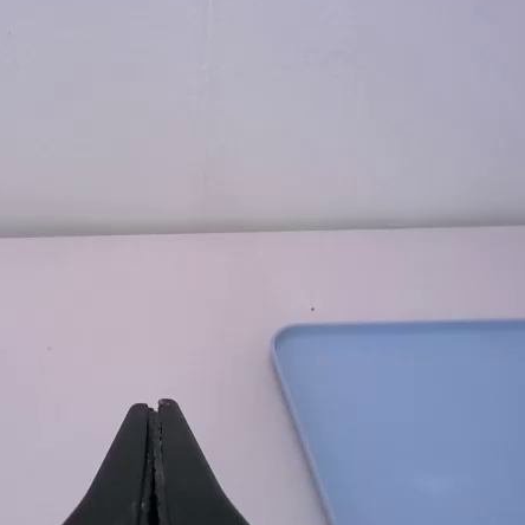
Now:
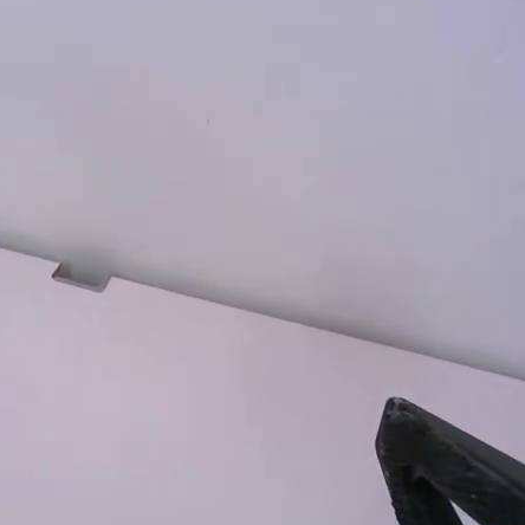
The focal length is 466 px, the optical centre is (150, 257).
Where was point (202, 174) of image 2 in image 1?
[25, 117]
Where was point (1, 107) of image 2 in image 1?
out of view
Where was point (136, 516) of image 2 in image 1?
[18, 382]
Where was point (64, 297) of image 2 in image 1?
out of view
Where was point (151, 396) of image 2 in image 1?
[20, 305]
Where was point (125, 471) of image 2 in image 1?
[3, 357]
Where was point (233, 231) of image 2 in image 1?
[67, 164]
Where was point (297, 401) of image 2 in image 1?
[149, 278]
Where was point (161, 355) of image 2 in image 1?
[25, 277]
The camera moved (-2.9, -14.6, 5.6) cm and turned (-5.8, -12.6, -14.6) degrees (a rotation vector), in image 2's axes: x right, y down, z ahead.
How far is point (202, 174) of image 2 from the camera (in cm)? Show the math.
In image 1: (25, 117)
Lens distortion: small
Without the rotation = (25, 117) rotated by (5.8, 12.6, 14.6) degrees = (172, 54)
Shift in y = 54 − 174 = -120 px
Pixels from centre = 54 − 257 = -203 px
Depth = (focal length × move down − pixels from centre × move ahead) / shift = (466 × (-14.6) − (-203) × 5.6) / (-120) = (-6803.6 − (-1136.8)) / (-120) = -5666.8 / (-120) = 47.2 cm
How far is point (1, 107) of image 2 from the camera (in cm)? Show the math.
In image 1: out of view, so can't triangulate
Depth ≈ 49.1 cm
